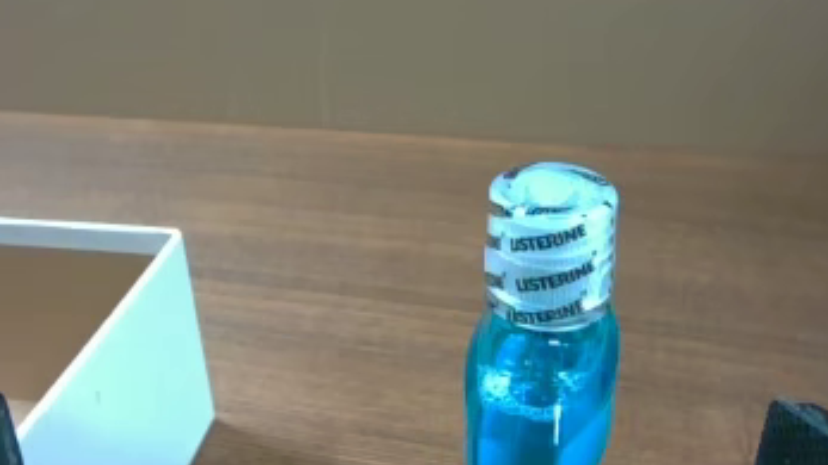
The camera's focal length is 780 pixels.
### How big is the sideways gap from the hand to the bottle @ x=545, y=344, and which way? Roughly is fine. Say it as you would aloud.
Three centimetres right

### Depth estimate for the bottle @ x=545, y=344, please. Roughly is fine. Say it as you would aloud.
Nineteen centimetres

